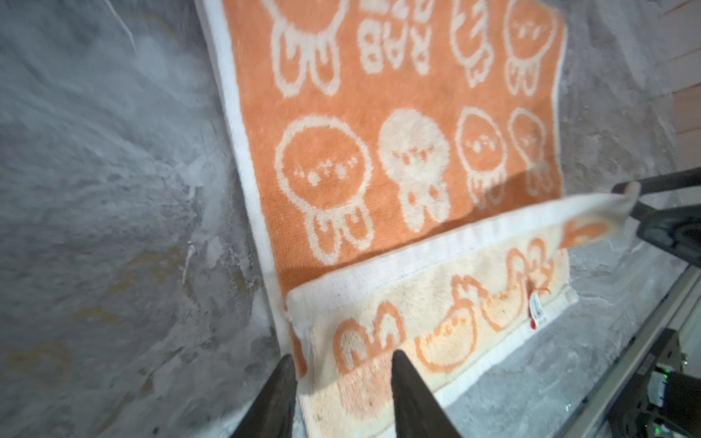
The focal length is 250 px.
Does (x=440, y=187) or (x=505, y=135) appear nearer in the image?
(x=440, y=187)

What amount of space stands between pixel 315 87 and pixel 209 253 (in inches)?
3.42

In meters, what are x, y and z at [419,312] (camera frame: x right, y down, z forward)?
(0.041, 0.044, 0.132)

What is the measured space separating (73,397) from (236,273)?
6.3cm

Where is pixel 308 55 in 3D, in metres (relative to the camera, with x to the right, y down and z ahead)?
(-0.017, -0.075, 0.116)

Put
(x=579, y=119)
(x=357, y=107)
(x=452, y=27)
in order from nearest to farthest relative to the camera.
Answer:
(x=357, y=107) < (x=452, y=27) < (x=579, y=119)

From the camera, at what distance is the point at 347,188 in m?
0.127

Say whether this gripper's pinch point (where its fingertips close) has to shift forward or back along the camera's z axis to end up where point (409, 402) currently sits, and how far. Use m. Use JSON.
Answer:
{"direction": "back", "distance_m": 0.024}

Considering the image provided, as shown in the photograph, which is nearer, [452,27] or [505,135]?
[452,27]

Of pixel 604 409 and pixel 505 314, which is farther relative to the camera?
pixel 604 409

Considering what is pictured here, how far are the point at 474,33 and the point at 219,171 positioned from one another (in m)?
0.178

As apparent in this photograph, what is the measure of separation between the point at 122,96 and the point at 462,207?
17.7 cm

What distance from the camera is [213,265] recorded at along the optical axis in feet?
0.342

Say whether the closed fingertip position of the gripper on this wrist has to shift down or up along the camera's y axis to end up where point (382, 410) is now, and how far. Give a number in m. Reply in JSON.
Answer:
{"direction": "down", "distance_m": 0.043}

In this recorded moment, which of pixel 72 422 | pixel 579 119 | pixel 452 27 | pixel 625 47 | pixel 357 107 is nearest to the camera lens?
pixel 72 422

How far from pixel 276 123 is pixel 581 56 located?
326mm

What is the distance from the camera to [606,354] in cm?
26.1

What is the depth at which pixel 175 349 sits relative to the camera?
0.321 feet

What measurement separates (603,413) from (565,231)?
0.228 meters

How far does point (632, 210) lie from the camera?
17.7cm

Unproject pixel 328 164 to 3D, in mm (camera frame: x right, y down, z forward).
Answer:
(-8, -29, 123)

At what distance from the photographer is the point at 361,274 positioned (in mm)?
118

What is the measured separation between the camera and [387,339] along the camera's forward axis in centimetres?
12.3

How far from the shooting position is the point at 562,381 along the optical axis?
8.74 inches

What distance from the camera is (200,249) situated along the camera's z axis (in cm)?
10.2

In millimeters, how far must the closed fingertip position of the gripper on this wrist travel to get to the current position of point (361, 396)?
48

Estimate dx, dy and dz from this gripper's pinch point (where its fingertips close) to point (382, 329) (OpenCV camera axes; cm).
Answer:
(2.0, -0.3, 2.8)
